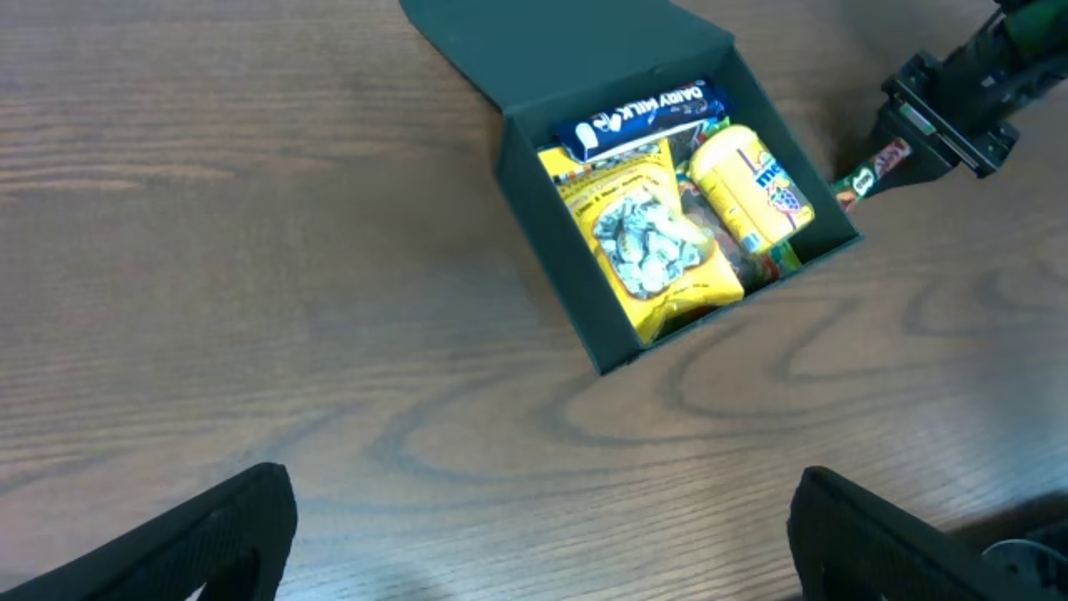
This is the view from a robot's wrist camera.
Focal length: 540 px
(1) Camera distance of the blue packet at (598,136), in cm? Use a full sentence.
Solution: The blue packet at (598,136) appears at a camera distance of 40.1cm.
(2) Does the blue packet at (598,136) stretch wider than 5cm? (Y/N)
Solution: N
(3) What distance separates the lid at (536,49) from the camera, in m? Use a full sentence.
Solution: Looking through the camera, the lid at (536,49) is about 0.467m away.
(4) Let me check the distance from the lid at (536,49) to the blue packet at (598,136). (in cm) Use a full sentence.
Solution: The vector from the lid at (536,49) to the blue packet at (598,136) has a length of 12.4cm.
